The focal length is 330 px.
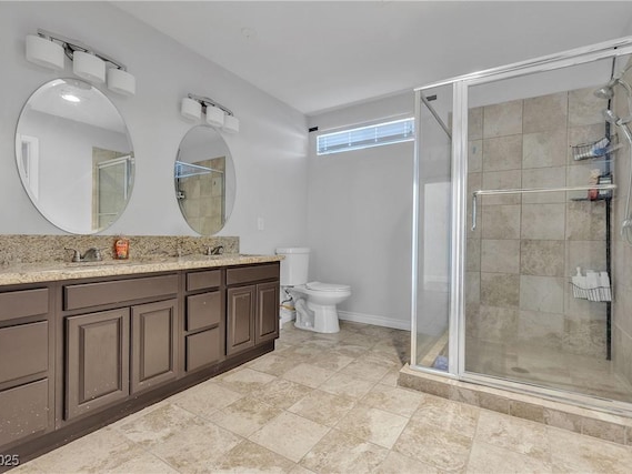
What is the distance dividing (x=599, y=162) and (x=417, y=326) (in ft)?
5.88

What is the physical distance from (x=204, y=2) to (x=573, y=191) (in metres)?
3.01

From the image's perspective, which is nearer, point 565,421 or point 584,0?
point 565,421

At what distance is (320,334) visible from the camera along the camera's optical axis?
3.27m

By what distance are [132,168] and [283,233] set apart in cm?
174

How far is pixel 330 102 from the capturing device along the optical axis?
363cm

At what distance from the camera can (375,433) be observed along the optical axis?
5.36 feet

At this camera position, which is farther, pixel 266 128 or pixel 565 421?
pixel 266 128

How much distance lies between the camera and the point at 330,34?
2410mm

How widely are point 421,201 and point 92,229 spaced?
2.15 metres

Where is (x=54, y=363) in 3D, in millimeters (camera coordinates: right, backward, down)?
(-1161, -1432, 562)

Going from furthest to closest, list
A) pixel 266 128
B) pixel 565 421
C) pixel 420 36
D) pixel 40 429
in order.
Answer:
pixel 266 128 → pixel 420 36 → pixel 565 421 → pixel 40 429

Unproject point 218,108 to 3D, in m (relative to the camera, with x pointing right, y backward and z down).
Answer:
(-0.83, -2.76, -1.10)

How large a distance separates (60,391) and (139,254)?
970 mm

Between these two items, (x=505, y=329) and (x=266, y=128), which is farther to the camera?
(x=266, y=128)

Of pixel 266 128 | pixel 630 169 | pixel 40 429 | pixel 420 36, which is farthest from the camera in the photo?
pixel 266 128

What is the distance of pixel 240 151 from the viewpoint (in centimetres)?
308

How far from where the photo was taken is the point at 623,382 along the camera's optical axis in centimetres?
196

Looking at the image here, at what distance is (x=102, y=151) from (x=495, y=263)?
125 inches

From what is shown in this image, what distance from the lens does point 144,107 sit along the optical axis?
2.29 meters

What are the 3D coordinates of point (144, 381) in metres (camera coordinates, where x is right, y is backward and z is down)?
(-0.94, -1.78, 0.79)

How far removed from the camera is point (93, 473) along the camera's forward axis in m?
1.32

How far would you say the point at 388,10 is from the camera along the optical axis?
2149 millimetres
